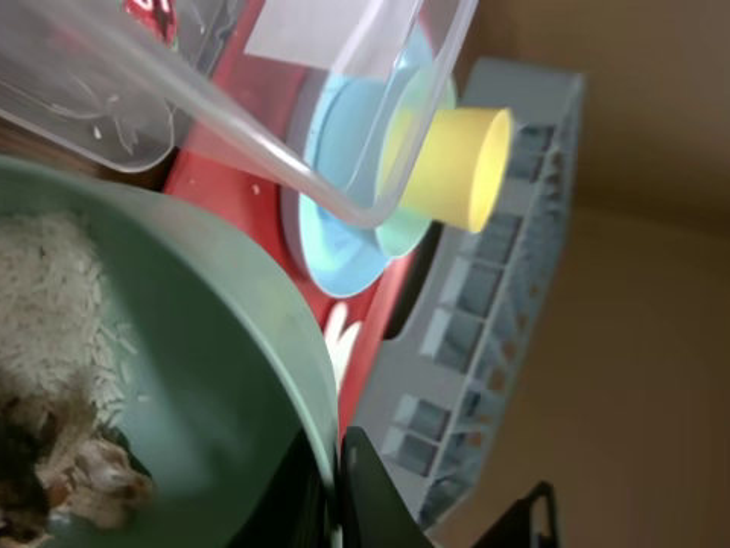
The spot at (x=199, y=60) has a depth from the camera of 18.8 centimetres.
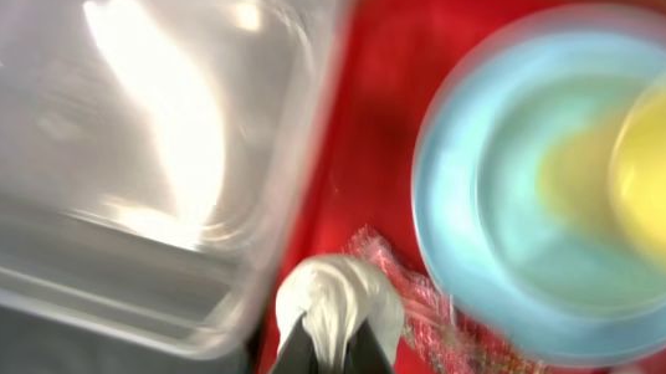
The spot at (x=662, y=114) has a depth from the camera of 14.5 centimetres.
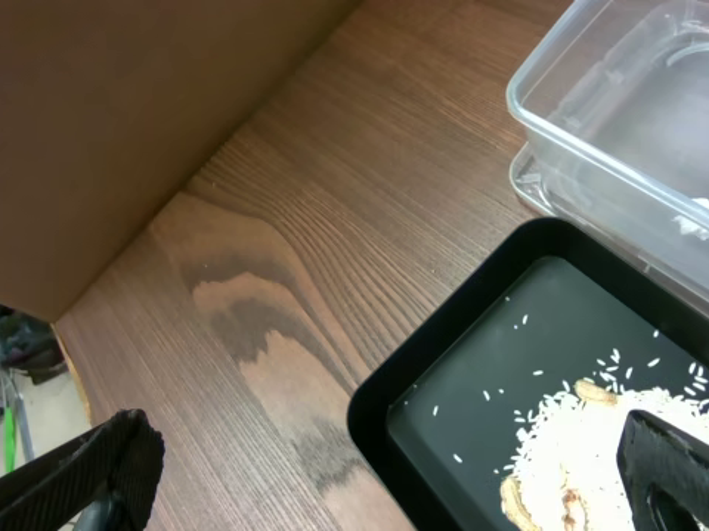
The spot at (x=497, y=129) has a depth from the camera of 37.7 centimetres.
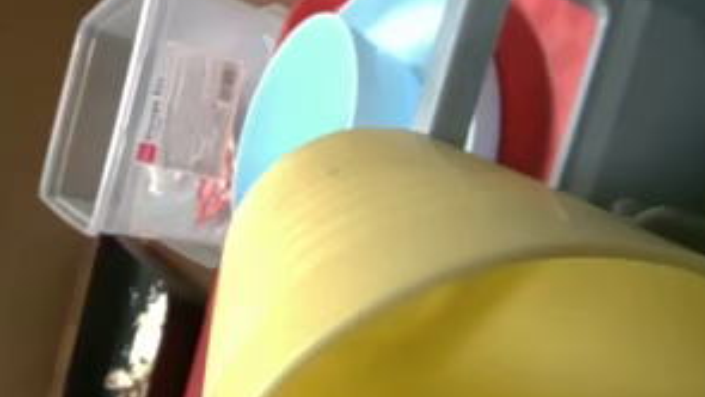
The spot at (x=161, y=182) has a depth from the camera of 48.2 centimetres.
